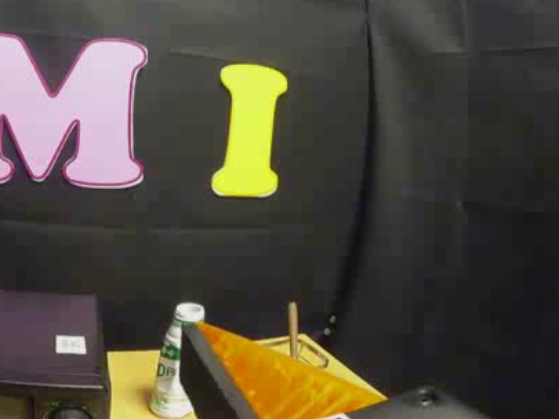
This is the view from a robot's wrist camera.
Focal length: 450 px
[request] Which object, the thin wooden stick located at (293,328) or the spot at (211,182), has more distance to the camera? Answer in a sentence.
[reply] Between the thin wooden stick located at (293,328) and the spot at (211,182), the object deeper in the scene is the spot at (211,182).
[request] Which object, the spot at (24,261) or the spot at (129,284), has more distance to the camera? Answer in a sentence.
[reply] Between the spot at (24,261) and the spot at (129,284), the object deeper in the scene is the spot at (129,284).
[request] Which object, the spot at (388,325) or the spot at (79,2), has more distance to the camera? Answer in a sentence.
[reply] Between the spot at (388,325) and the spot at (79,2), the object deeper in the scene is the spot at (388,325).
